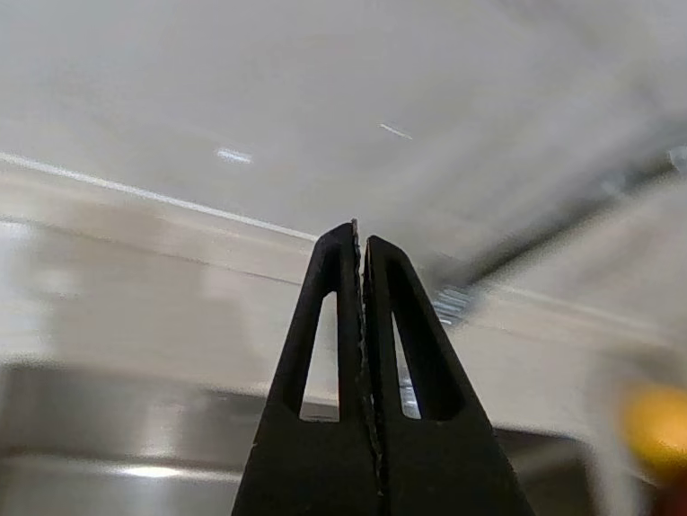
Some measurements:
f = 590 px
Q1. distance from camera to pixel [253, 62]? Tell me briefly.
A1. It's 293 millimetres away.

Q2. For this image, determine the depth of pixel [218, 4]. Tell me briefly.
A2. Somewhere near 265 millimetres.

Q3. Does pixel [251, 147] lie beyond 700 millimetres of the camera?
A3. no

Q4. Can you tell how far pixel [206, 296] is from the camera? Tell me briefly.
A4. Roughly 397 millimetres from the viewpoint.

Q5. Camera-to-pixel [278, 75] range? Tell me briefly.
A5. That's 301 millimetres.

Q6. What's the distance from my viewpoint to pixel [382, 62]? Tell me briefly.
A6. It's roughly 300 millimetres from the lens.

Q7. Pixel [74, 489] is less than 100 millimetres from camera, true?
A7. no

